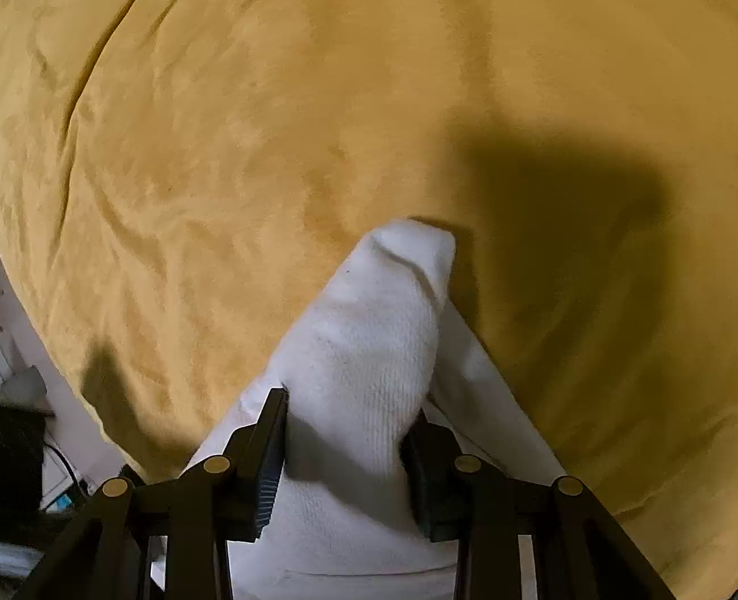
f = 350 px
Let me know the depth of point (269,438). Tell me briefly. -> Around 8.8 centimetres.
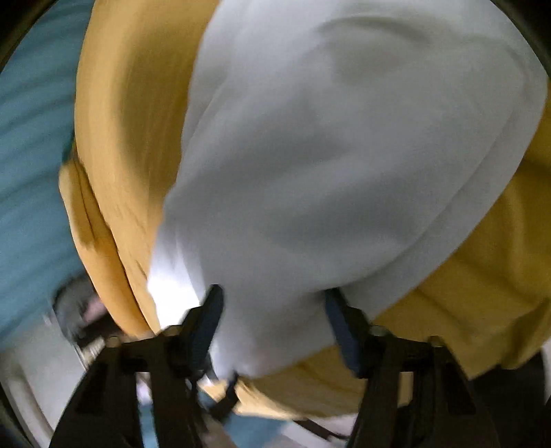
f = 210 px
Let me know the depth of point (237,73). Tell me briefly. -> Around 11.2 centimetres.
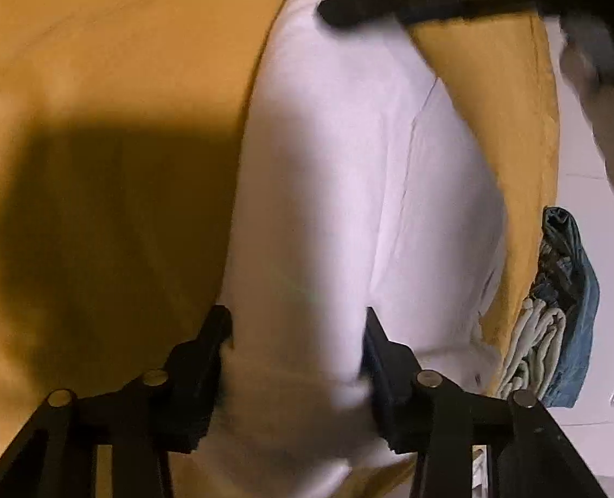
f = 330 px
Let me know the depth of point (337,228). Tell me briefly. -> Around 10.4 centimetres.
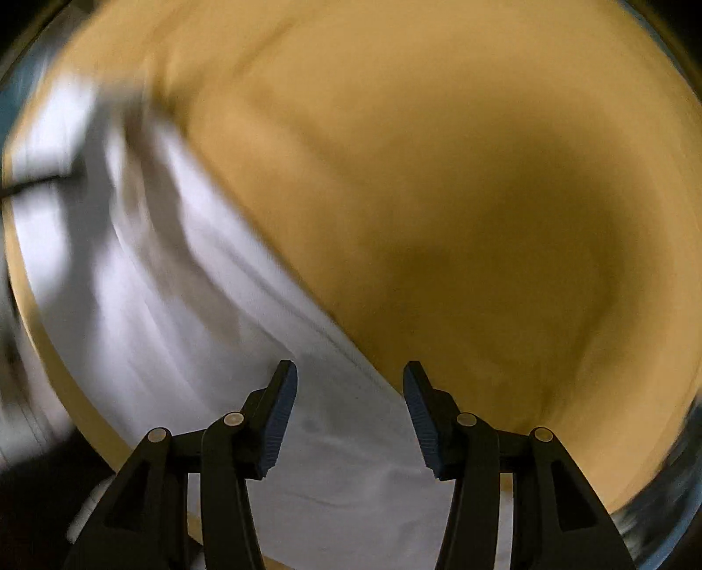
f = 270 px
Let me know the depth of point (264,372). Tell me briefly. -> Around 14.0 centimetres.
